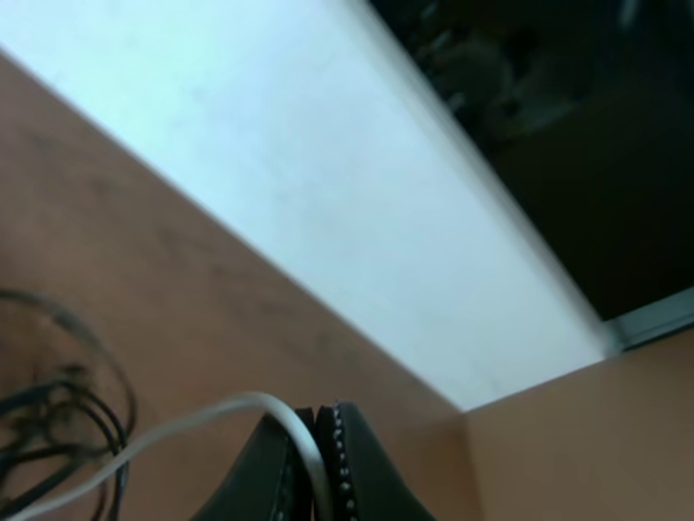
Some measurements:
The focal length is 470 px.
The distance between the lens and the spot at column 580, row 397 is 101.8 cm.
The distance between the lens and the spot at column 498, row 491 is 101.9 cm.
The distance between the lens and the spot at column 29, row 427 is 40.1 cm.
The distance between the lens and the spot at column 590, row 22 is 58.0 cm.
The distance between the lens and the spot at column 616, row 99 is 64.8 cm.
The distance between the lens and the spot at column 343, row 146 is 66.8 cm.
